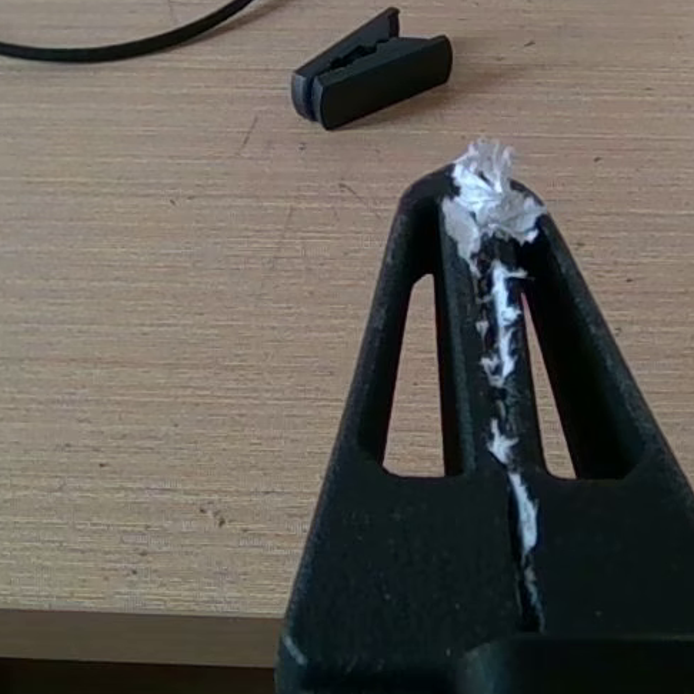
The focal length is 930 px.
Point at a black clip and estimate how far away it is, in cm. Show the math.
Location: (369, 67)
Edges: (290, 100), (441, 35)
Size in the image = √((441 - 290)² + (100 - 35)²) = 164 px
Actual size ≈ 6.4 cm
Distance = focal length · actual size / size in the image = 930 · 6.4 / 164 = 36.3 cm
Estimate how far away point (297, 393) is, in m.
0.282
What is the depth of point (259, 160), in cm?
34.9
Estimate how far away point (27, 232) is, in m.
0.327
